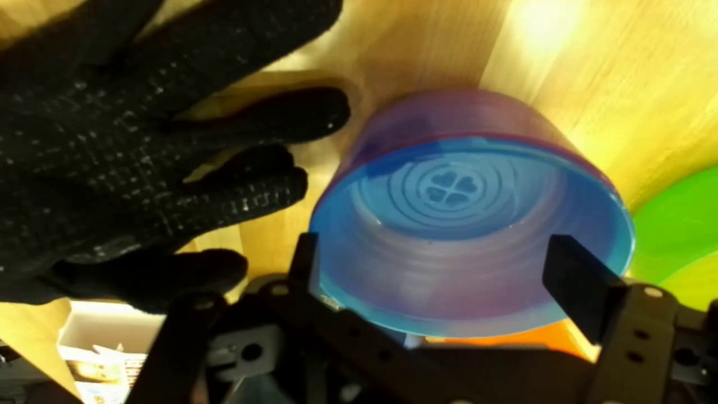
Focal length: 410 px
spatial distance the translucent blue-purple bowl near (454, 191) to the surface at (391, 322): 6.9 cm.
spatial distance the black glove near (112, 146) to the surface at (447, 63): 13.1 cm.
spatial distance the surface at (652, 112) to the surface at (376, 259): 14.3 cm.
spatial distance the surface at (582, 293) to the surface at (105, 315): 29.4 cm.
